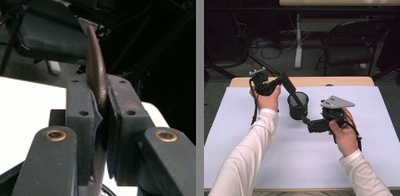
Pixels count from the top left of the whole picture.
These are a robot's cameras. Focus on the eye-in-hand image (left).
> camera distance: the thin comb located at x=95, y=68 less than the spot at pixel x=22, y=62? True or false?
true
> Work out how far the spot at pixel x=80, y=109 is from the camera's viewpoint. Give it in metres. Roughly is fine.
0.09 m
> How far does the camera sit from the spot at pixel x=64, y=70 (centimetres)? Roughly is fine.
166 cm
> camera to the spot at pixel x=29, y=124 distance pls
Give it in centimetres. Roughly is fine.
34 cm
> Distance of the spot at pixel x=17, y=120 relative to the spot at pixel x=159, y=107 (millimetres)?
1173 mm
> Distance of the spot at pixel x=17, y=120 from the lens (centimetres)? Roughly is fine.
33 cm
